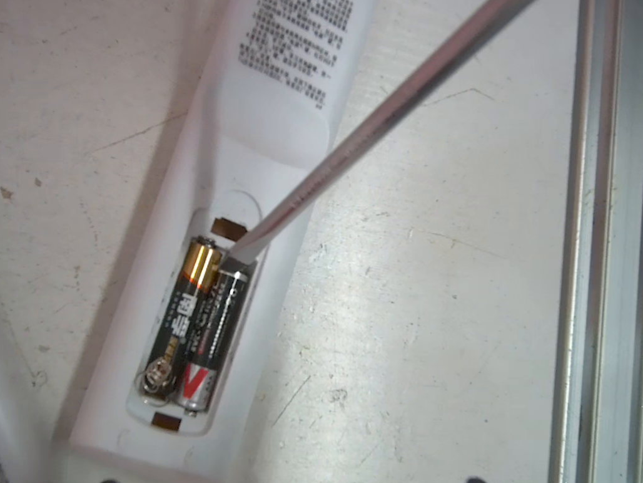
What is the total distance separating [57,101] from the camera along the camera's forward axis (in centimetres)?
13.2

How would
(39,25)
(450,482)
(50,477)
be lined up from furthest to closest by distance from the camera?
(450,482) → (39,25) → (50,477)

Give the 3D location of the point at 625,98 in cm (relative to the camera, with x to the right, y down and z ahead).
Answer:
(14.5, -6.4, 21.8)

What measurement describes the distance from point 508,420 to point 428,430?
0.127 feet

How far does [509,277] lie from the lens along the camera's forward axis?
18.6 centimetres

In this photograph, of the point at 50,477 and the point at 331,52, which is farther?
the point at 331,52

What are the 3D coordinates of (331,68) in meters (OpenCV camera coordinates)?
(0.003, -0.055, 0.148)

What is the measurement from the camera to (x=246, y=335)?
5.07 inches

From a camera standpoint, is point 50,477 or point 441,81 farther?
point 50,477

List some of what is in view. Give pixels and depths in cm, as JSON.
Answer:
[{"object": "aluminium rail", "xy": [623, 289], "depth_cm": 20.7}, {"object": "white remote", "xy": [276, 47], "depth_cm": 14.2}]

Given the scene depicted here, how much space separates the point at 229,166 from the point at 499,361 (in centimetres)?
13.4

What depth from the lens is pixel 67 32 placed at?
13.5 centimetres

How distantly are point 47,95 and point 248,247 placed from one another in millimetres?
82

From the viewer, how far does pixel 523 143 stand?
195 mm

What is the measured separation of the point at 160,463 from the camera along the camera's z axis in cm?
11.6

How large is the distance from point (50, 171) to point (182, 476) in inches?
3.84

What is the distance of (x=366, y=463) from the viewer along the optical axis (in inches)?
6.17

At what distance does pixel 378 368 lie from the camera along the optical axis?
162 mm
